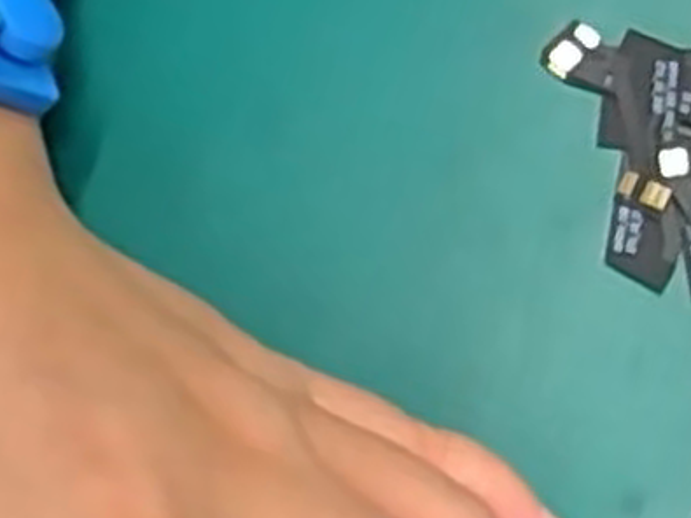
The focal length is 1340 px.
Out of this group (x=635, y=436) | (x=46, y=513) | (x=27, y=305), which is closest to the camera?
(x=46, y=513)

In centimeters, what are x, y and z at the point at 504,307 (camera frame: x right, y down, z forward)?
(3.1, 0.9, 26.1)

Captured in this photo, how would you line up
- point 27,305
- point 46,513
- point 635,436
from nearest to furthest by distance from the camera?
point 46,513
point 27,305
point 635,436

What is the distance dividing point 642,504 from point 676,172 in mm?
65

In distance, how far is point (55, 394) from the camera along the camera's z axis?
204mm

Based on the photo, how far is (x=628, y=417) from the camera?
253 millimetres

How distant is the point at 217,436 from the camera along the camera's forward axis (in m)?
0.212

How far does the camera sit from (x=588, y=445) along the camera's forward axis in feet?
0.829

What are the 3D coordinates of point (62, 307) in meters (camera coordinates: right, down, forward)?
(-0.044, 0.008, 0.220)

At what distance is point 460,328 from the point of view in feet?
0.854

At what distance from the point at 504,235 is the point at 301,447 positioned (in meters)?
0.070

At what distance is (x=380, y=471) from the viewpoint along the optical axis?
0.726 ft

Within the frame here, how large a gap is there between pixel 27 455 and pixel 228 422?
0.031 meters

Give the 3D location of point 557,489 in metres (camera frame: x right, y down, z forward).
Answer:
(0.040, 0.044, 0.252)

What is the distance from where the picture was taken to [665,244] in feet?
0.847

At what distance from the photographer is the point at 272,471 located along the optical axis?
21.1 cm

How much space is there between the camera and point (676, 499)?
0.812ft

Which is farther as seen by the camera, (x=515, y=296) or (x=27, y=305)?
(x=515, y=296)

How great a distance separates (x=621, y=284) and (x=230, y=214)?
0.260 feet

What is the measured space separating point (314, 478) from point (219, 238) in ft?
0.236

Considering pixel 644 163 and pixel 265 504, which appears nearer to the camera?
pixel 265 504
